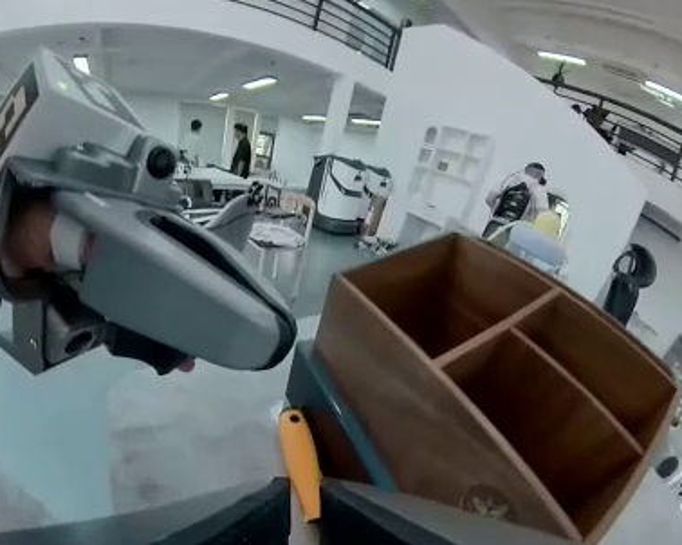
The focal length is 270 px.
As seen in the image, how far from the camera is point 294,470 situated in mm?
162

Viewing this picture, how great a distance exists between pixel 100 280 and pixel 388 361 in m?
0.13

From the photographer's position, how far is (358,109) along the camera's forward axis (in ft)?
15.87

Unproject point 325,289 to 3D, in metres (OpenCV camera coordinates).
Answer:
(-0.127, 0.142, 2.317)

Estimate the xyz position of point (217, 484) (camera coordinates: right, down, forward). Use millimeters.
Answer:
(-87, 149, 142)

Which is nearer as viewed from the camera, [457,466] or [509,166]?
[457,466]

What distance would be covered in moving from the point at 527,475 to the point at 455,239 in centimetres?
18.5

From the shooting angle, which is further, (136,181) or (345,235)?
(345,235)

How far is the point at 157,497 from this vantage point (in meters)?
0.12

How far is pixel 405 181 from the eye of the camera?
13.565 feet

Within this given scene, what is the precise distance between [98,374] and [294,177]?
5635 mm

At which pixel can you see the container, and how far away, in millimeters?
(497, 365), 138 millimeters

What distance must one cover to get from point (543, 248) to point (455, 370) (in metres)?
0.31

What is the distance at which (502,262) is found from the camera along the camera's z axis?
19.0 centimetres

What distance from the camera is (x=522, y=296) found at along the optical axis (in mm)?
174

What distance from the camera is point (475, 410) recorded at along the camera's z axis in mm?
93

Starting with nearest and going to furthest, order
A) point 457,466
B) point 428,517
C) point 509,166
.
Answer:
point 428,517 → point 457,466 → point 509,166

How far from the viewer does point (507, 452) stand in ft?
0.25
